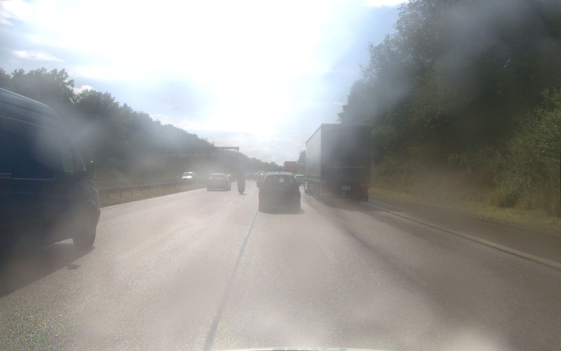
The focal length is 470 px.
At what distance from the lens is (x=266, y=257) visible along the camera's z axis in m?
8.86

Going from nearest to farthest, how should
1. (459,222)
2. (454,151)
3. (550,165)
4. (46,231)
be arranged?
(46,231) → (459,222) → (550,165) → (454,151)

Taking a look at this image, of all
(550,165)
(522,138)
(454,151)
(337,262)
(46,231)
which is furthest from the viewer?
(454,151)

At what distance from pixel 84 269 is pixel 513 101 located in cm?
2946

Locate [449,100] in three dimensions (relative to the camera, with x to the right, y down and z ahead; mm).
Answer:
(10980, -4557, 31427)

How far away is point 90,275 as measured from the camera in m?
7.33

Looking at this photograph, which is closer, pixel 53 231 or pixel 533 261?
pixel 53 231

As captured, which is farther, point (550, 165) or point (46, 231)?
point (550, 165)

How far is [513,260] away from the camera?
28.1ft

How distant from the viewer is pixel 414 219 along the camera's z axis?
1657cm

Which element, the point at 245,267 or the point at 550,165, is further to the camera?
the point at 550,165

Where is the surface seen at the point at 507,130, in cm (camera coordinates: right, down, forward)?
(1321, -238, 2804)

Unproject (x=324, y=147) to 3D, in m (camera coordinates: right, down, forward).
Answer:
(1.98, -1.20, 23.84)

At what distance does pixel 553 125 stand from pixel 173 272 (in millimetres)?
18724

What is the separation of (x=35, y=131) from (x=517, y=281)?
7675 mm

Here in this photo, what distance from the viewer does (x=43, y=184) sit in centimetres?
747

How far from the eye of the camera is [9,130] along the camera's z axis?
662 cm

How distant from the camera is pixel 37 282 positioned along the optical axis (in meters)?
6.79

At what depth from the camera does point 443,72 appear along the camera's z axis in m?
31.8

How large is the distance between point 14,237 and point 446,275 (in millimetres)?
6310

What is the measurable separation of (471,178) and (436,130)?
39.5 feet

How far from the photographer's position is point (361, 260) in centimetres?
838

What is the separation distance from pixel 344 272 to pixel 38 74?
78.3 m
